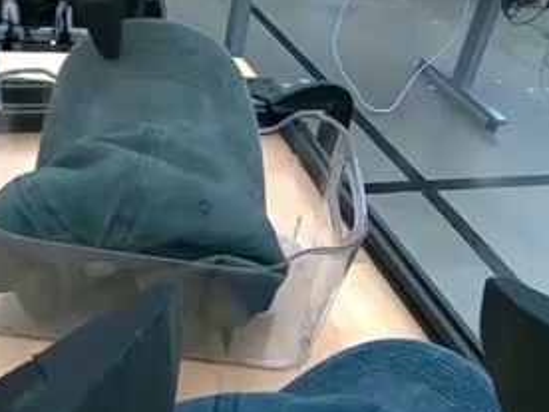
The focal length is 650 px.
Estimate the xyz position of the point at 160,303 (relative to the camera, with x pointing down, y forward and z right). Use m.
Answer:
(0.014, 0.093, -0.017)

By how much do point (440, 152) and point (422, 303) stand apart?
223.8 centimetres

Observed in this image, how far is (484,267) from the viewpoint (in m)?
2.009

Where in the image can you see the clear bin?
(148, 273)

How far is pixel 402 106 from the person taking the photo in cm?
291.9

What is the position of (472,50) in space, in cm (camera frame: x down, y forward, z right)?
(-70.9, 290.9, 90.2)

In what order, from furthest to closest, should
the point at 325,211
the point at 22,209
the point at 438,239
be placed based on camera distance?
the point at 438,239
the point at 325,211
the point at 22,209

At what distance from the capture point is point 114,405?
73 millimetres

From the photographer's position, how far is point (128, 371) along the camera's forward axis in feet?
0.252

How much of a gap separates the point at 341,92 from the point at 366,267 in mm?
250

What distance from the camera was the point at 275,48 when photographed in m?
3.225

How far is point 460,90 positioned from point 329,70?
631 mm

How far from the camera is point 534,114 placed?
3.106 metres

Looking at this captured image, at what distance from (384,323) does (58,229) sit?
0.791 ft

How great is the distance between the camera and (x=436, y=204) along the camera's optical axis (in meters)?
2.272

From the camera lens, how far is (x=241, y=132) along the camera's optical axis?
0.406 meters

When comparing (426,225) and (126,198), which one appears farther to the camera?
(426,225)

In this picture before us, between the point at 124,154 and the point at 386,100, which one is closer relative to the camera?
the point at 124,154
